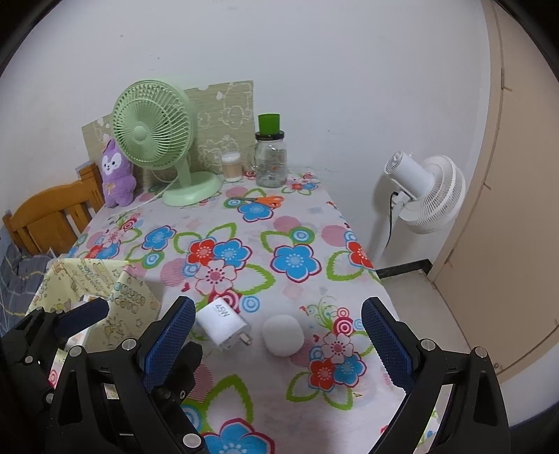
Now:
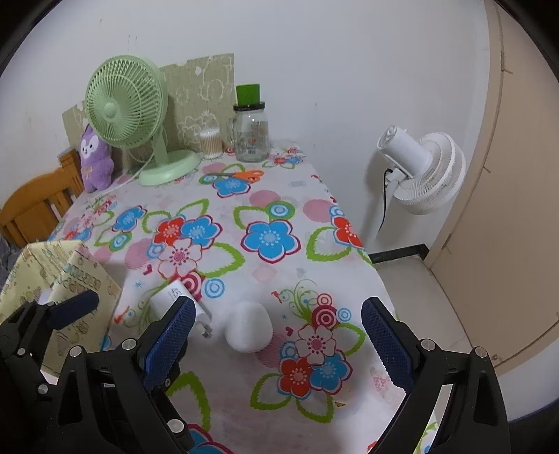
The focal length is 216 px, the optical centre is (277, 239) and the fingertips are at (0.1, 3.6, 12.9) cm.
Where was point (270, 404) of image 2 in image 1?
[302, 396]
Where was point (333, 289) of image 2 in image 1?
[350, 304]
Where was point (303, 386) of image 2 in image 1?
[328, 381]
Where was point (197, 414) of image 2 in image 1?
[241, 409]
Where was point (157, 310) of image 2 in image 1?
[203, 323]
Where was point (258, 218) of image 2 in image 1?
[283, 243]
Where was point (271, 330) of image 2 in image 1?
[303, 338]
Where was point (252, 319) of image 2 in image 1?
[285, 329]
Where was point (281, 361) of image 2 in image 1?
[310, 362]
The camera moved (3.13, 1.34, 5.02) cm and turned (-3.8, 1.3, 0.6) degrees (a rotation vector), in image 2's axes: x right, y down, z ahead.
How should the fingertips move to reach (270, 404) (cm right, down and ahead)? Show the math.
Match in image 1: (302, 396)
Lens distortion: too large to triangulate
Estimated depth ~ 14.9 cm
Right of the camera ~ -0.7 cm
Down from the camera ~ 14.6 cm
From the fingertips = (right, down, depth) - fingertips = (-0.7, 14.6, 14.9) - (0.1, 3.6, 12.9) = (-0.8, 11.0, 2.0) cm
Between the fingers? no
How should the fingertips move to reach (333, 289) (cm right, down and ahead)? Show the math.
Match in image 1: (350, 304)
Lens distortion: too large to triangulate
Estimated depth ~ 23.6 cm
Right of the camera ~ 6.4 cm
Down from the camera ~ 5.8 cm
From the fingertips = (right, down, depth) - fingertips = (6.4, 5.8, 23.6) - (0.1, 3.6, 12.9) = (6.3, 2.2, 10.7) cm
Between the fingers? no
